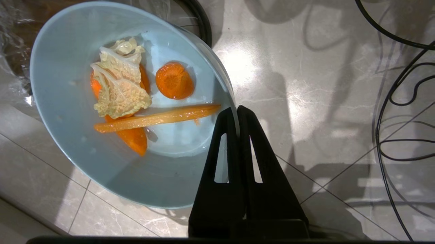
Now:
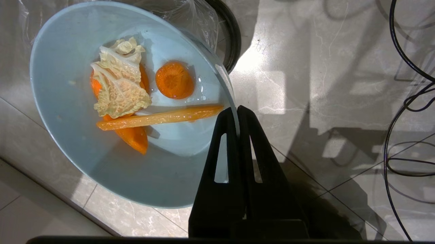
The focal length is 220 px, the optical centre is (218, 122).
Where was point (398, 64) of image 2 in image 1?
[374, 38]
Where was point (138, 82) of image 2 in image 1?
moved
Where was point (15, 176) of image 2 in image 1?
out of view
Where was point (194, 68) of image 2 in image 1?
moved
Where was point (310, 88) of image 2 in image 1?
[288, 74]
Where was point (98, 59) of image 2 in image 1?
moved
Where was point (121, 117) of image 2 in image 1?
moved
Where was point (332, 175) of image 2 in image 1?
[324, 168]
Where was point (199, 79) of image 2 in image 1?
moved
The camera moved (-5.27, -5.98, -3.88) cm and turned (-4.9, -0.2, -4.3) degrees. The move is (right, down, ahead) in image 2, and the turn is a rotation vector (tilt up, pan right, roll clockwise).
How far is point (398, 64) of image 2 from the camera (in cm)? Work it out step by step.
In image 1: (374, 38)
Lens distortion: small
Without the rotation = (374, 38) rotated by (4.9, 0.2, 4.3) degrees = (387, 28)
Shift in y = 28 - 64 = -36 px
Pixels from centre = 28 - 122 = -94 px
Depth = (focal length × move down - pixels from centre × move ahead) / shift = (220 × (-5.98) - (-94) × (-3.88)) / (-36) = (-1315.6 - 364.72) / (-36) = -1680.32 / (-36) = 46.7 cm
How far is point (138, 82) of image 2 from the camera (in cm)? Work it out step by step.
In image 1: it moved, so can't triangulate
Estimated depth ≈ 13.4 cm
